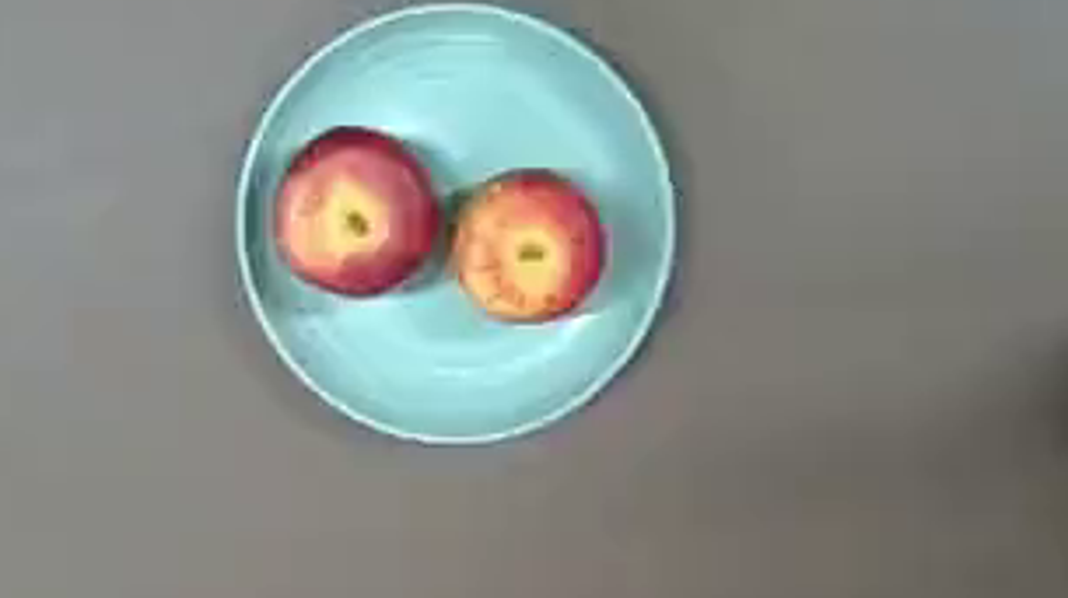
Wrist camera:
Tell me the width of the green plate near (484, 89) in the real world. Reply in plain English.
Looks like 202 mm.
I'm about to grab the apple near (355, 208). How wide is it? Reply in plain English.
Roughly 70 mm.
